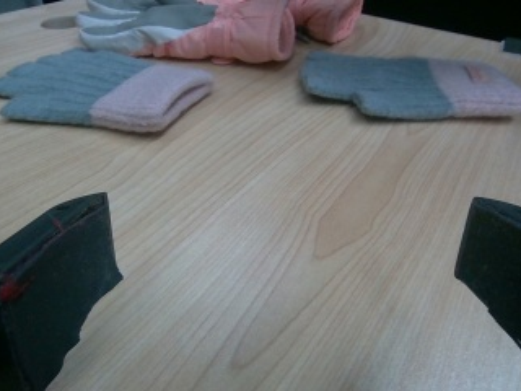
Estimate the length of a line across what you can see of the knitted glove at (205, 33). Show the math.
Physical size ≈ 18.7 cm
Edges: (81, 39), (294, 30)
Size in the image = sqrt((294 - 81)^2 + (39 - 30)^2) = 213 px
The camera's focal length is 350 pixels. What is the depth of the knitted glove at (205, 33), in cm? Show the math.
Depth = focal length * physical size / size in the image = 350 * 18.7 / 213 = 30.7 cm
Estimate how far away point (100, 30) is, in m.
0.311
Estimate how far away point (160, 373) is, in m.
0.119
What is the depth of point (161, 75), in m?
0.255
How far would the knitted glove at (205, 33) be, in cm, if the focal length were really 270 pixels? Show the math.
Depth = focal length * physical size / size in the image = 270 * 18.7 / 213 = 23.7 cm
